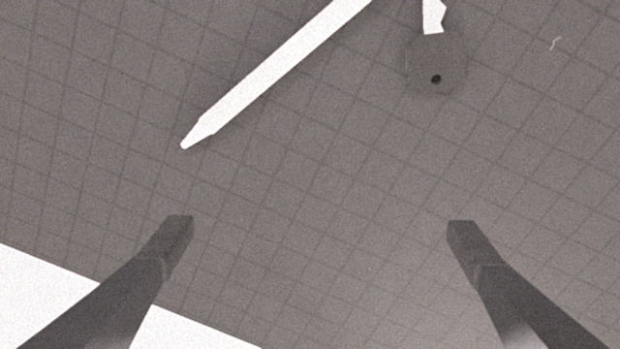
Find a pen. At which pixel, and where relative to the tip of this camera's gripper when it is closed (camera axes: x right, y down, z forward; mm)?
(274, 67), offset (-16, -58, 1)

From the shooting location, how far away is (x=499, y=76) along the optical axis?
16.1 cm

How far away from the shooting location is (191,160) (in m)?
0.189

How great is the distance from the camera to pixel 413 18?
155 mm

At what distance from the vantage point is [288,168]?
0.609 ft

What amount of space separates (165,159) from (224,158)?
1.04 inches

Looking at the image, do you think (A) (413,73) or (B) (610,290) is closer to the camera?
(A) (413,73)

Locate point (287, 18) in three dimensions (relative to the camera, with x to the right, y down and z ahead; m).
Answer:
(-0.008, -0.057, 0.159)

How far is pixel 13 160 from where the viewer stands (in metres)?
0.198

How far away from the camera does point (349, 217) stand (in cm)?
19.3

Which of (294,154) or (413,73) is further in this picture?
(294,154)

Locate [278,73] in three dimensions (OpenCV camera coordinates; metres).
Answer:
(-0.012, -0.037, 0.161)

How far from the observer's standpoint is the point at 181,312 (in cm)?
22.8

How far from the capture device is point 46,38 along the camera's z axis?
0.172 metres

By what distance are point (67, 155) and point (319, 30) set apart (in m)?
0.125

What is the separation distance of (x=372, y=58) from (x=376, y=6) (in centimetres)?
1.8

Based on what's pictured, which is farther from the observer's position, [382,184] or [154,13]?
[382,184]

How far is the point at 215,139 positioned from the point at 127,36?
0.168 ft
